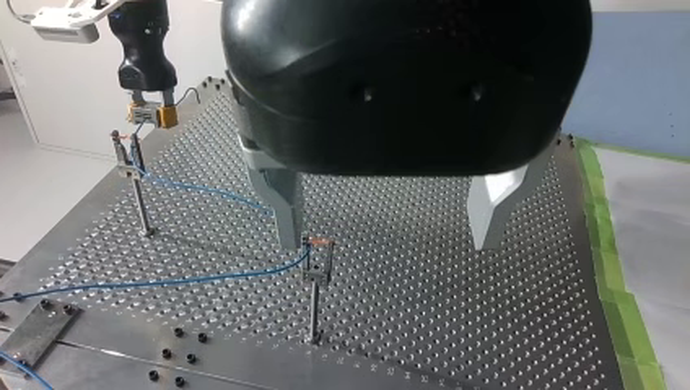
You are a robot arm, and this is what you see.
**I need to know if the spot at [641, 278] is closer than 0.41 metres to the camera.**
No.

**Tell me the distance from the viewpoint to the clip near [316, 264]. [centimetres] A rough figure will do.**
54 centimetres, roughly.

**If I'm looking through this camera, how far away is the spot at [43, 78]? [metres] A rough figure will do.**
Roughly 1.80 metres from the viewpoint.

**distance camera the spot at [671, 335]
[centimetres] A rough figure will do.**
The camera is 66 centimetres from the spot at [671, 335].

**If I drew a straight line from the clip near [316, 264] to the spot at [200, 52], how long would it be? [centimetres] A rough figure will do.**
roughly 130 centimetres

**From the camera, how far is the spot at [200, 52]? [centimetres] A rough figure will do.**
162 centimetres, roughly.

